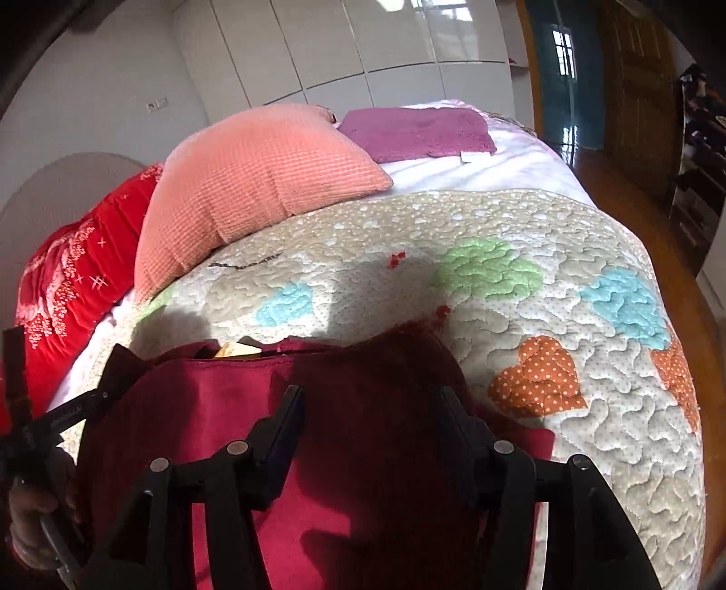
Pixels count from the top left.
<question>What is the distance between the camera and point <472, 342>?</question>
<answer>174 millimeters</answer>
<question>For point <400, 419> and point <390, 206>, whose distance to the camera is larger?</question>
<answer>point <390, 206></answer>
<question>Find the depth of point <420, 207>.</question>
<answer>304 millimeters</answer>
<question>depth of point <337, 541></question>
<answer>106 millimeters</answer>
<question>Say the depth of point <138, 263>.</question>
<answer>313 millimeters</answer>
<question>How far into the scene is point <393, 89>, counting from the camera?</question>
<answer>1243 millimeters</answer>
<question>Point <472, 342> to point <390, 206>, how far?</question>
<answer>213 millimeters</answer>
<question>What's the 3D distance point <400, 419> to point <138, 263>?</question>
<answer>422 millimeters</answer>
